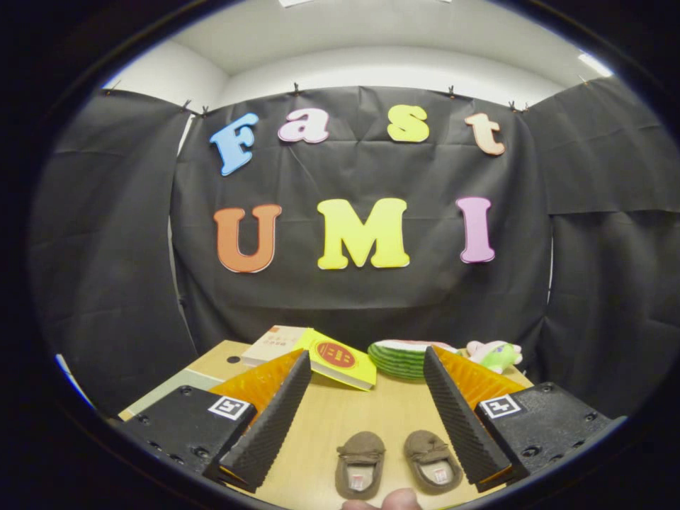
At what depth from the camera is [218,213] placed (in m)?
0.921

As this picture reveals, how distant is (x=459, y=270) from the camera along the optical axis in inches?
31.24

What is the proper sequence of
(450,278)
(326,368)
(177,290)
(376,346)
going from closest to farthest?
(326,368) < (376,346) < (450,278) < (177,290)

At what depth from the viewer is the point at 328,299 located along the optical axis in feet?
2.819

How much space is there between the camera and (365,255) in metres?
0.846

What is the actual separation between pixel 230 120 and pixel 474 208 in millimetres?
1245

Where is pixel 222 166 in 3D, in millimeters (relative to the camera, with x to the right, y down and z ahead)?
(-556, -472, 908)

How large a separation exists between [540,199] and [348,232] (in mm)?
887

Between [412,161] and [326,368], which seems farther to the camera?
[412,161]

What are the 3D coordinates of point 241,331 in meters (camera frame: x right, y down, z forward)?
(-0.458, 0.388, 0.933)

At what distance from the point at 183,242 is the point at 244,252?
36.5cm

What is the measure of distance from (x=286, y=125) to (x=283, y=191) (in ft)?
1.224

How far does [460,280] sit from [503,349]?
1.205 ft

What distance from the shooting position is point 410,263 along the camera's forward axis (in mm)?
824

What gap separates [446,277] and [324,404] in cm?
64.9

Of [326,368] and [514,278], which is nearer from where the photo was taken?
[326,368]

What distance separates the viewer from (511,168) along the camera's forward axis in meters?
0.742

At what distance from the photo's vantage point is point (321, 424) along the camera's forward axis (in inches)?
15.51

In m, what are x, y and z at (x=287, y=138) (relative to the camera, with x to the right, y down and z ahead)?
(-0.241, -0.573, 0.866)

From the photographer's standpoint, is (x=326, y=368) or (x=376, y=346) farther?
(x=376, y=346)

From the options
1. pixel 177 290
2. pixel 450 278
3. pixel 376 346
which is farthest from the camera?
pixel 177 290

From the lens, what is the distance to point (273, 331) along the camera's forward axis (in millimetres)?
767

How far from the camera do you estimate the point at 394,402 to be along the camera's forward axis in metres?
0.466
